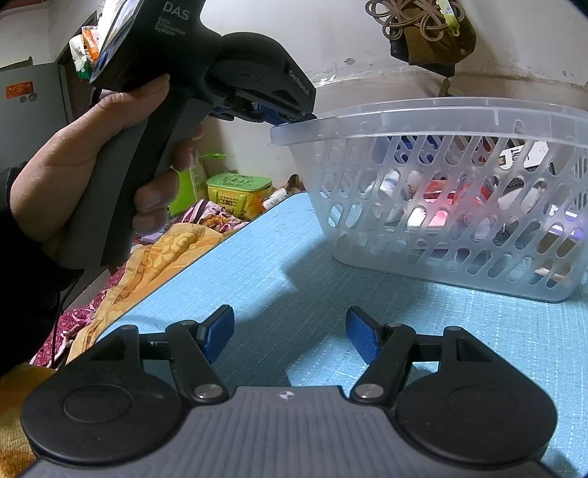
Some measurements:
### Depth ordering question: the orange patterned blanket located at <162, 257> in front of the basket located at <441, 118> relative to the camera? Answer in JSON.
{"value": false}

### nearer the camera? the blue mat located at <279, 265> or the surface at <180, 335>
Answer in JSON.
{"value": "surface at <180, 335>"}

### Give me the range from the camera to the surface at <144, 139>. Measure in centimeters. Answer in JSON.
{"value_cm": 12.0}

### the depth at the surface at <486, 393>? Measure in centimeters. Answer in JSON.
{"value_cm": 4.5}

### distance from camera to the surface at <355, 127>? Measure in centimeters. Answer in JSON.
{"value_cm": 15.2}

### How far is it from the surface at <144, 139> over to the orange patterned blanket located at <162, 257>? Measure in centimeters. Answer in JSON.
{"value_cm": 83.7}

